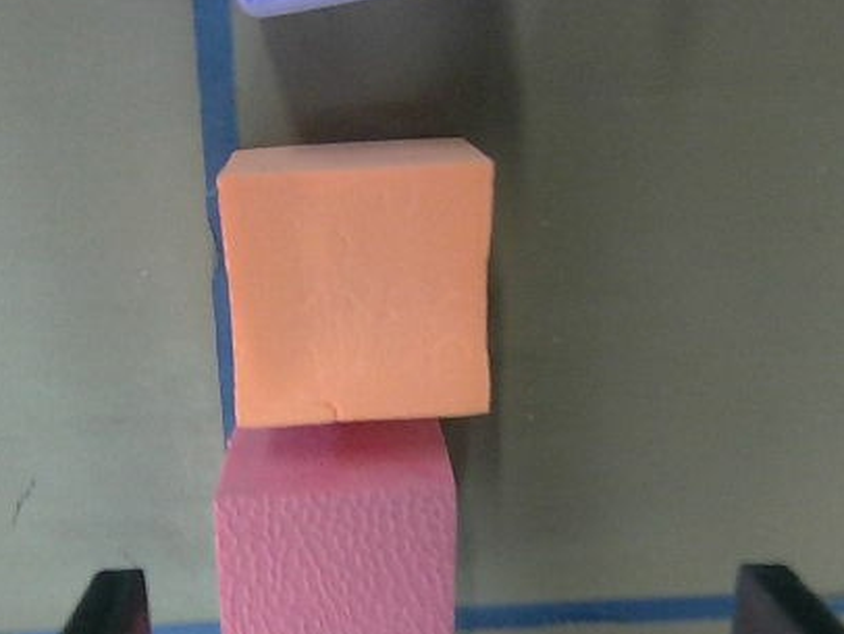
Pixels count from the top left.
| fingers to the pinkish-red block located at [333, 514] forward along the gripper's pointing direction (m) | 0.08 |
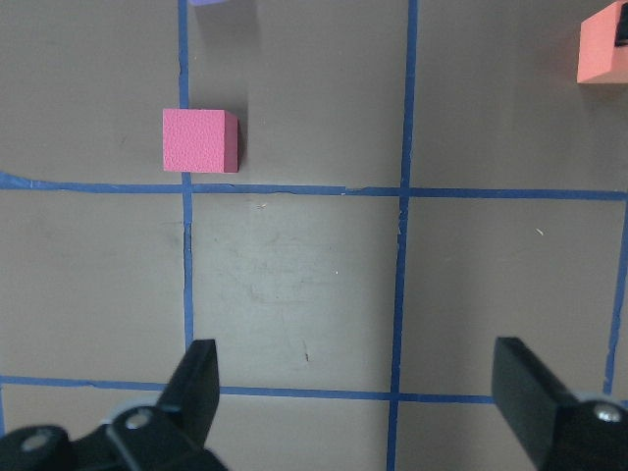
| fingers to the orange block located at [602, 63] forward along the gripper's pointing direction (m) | 0.31 |
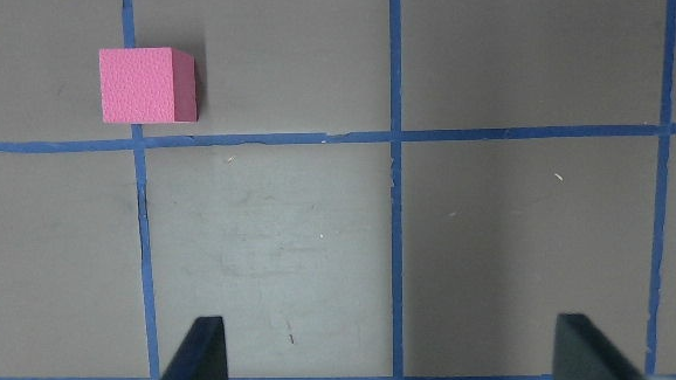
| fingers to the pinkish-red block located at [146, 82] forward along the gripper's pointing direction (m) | 0.30 |
